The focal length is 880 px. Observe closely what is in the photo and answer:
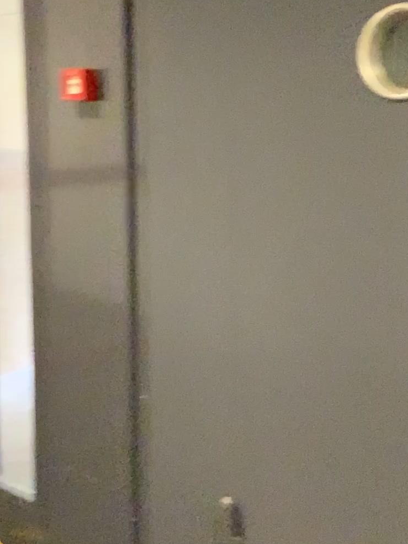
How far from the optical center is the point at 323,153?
1940 mm

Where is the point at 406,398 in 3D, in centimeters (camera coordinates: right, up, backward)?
(43, -27, -190)

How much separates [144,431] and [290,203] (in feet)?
2.68

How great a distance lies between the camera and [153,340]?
2.38m

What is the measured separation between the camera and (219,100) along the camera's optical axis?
2110mm

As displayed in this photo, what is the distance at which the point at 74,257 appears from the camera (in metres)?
2.48

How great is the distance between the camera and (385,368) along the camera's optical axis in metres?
1.92

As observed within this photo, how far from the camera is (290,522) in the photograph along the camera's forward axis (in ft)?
7.09

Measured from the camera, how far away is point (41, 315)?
2543mm

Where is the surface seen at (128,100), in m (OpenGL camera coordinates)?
(-0.20, 0.45, -2.30)

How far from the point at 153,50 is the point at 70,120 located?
334mm

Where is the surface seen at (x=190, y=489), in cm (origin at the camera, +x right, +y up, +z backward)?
(-4, -57, -237)

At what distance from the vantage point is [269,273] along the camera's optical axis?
209 centimetres

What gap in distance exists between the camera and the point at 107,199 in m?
2.42
